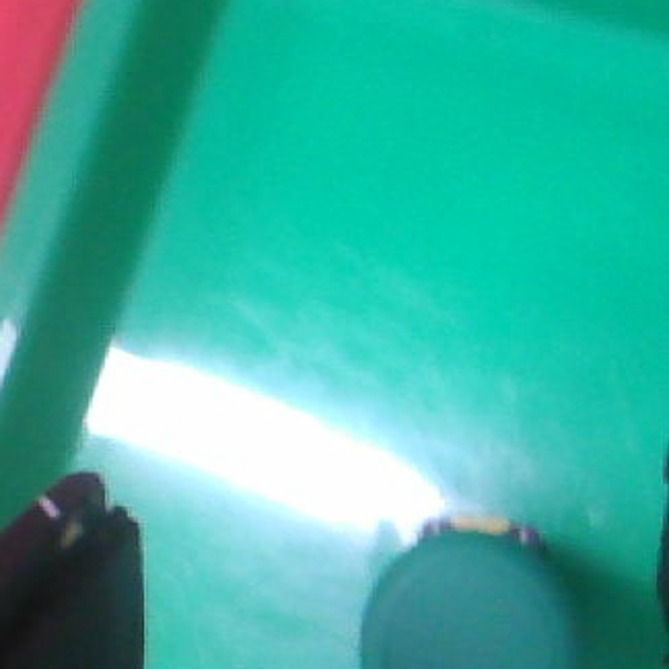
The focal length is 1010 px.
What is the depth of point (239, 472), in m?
0.249
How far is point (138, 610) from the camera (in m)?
0.120
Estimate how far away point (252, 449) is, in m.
0.250
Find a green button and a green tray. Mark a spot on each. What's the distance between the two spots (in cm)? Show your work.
Green button: pixel (468, 635), depth ≈ 16.8 cm
Green tray: pixel (453, 163), depth ≈ 26.1 cm
Difference across the image ≈ 8.7 cm
Depth difference = 26.1 − 16.8 = 9.3 cm
Straight-line distance = √(difference across the image² + depth difference²) = √(8.7² + 9.3²) = 12.7 cm
